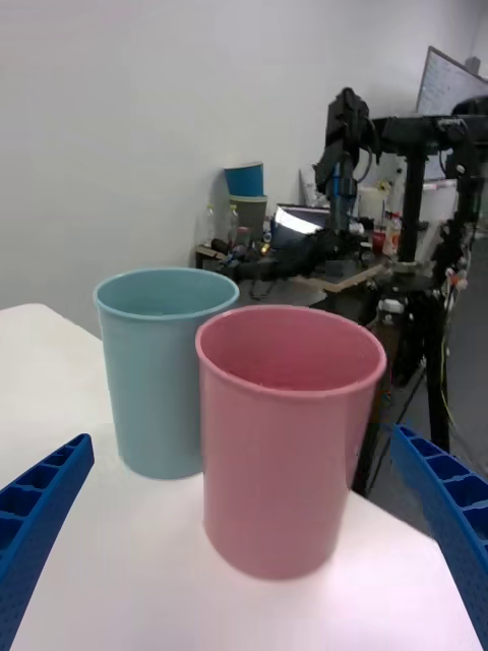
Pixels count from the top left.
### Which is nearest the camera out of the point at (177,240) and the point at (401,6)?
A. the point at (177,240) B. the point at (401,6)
A

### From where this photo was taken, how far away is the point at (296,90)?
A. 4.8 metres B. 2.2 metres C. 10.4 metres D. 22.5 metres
B

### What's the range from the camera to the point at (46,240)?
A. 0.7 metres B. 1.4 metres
B

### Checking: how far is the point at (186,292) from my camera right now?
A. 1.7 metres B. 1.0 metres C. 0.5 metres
C

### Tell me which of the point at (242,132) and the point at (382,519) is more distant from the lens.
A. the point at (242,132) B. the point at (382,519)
A

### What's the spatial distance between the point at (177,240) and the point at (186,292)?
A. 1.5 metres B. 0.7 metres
A

